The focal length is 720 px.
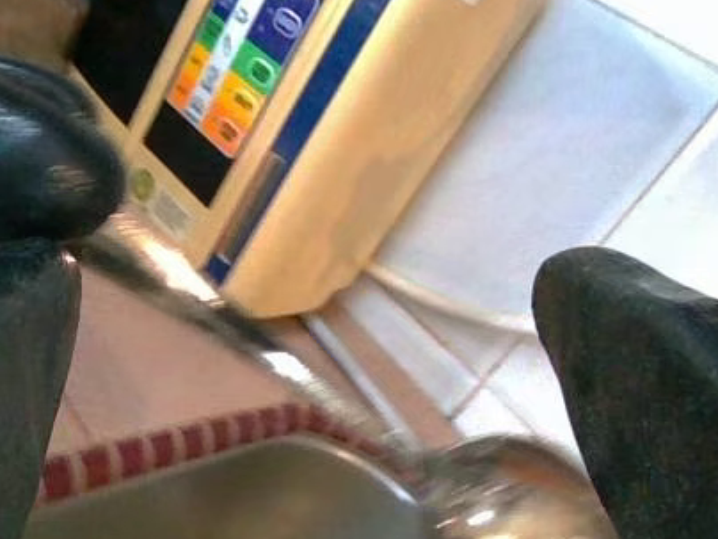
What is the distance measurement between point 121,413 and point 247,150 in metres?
0.152

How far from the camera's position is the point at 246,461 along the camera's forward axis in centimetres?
38.8

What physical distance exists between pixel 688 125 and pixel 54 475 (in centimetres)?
38.6

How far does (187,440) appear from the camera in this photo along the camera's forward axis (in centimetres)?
34.7

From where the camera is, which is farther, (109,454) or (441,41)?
(441,41)

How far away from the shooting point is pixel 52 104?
0.294ft

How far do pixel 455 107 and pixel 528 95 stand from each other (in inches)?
2.87

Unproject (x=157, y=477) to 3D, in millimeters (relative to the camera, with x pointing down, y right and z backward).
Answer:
(98, -96, -331)

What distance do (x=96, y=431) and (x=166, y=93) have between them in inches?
8.00

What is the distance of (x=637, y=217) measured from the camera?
17.43 inches

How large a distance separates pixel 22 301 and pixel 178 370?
1.024ft

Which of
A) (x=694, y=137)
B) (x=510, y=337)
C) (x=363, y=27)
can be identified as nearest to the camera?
(x=363, y=27)

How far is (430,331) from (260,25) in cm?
24.0

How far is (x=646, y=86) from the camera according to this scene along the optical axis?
443mm

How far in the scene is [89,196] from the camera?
0.302 ft

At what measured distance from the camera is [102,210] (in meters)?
0.095

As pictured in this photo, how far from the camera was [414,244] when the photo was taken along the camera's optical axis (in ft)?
1.691

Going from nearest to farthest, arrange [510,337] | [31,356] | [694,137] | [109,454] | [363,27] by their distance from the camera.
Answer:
[31,356] → [109,454] → [363,27] → [694,137] → [510,337]

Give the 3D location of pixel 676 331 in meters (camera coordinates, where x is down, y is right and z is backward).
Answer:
(0.006, 0.031, -0.074)

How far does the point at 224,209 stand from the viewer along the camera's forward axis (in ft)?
1.287

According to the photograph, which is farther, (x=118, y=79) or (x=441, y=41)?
(x=118, y=79)

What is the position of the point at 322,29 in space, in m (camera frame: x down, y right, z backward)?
(-0.121, -0.019, -0.357)

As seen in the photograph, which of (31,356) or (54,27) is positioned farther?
(54,27)
